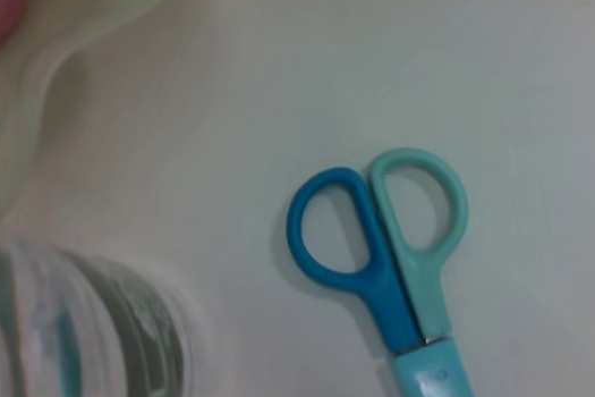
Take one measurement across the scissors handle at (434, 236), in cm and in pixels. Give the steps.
Actual size ≈ 2.3 cm
Opposite edges: (393, 251), (466, 226)
Size in pixels = √((466 − 393)² + (251 − 226)²) = 77 px
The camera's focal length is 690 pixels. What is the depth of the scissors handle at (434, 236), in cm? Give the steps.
Depth = focal length × actual size / size in pixels = 690 × 2.3 / 77 = 20.6 cm
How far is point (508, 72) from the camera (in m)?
0.216
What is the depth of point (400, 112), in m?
0.211
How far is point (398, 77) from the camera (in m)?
0.214
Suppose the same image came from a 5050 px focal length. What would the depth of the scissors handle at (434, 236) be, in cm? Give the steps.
Depth = focal length × actual size / size in pixels = 5050 × 2.3 / 77 = 150.8 cm
